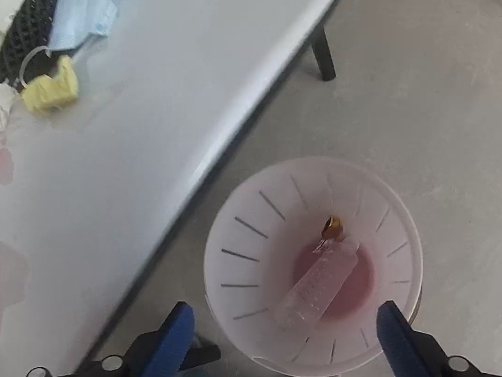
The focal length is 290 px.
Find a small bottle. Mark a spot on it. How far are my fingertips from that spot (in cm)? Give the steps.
Where the fingertips would meet: at (287, 310), depth ≈ 12.9 cm
Small bottle: at (307, 302), depth ≈ 42.4 cm
Forward = object depth - fingertip depth = 42.4 - 12.9 = 29.5 cm
Right of the fingertips ≈ 3.3 cm
Down from the fingertips ≈ 7.0 cm
Straight-line distance = sqrt(forward^2 + right^2 + down^2) = sqrt(29.5^2 + 3.3^2 + 7.0^2) = 30.5 cm
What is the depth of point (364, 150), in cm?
86.2
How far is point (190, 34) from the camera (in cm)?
12.8
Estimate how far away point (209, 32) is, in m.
0.12
